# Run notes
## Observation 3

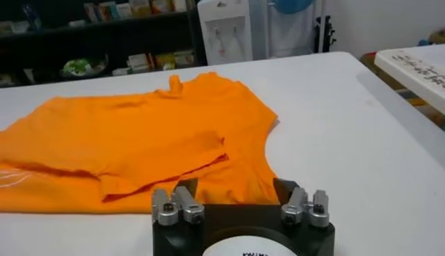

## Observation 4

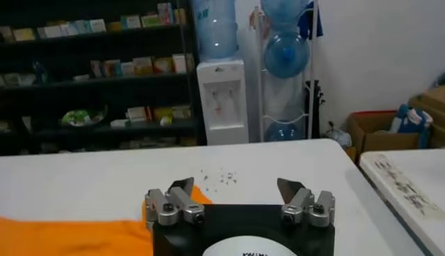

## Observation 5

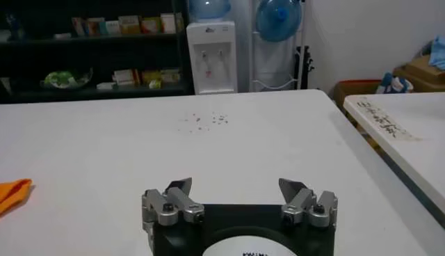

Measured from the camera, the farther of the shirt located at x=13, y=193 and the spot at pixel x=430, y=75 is the spot at pixel x=430, y=75.
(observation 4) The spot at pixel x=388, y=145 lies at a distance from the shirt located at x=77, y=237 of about sixty-nine inches.
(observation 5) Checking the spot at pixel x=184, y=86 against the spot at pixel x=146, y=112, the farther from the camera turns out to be the spot at pixel x=184, y=86.
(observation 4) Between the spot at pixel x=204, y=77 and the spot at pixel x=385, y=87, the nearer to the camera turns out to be the spot at pixel x=204, y=77.
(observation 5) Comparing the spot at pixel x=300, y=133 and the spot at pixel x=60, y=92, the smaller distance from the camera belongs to the spot at pixel x=300, y=133.
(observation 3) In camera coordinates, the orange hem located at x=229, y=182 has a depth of ten inches.
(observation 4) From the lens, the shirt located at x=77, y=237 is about sixteen inches away.
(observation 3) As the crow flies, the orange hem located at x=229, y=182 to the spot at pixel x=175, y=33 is sixty-seven inches.
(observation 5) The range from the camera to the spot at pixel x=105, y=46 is seventy inches.
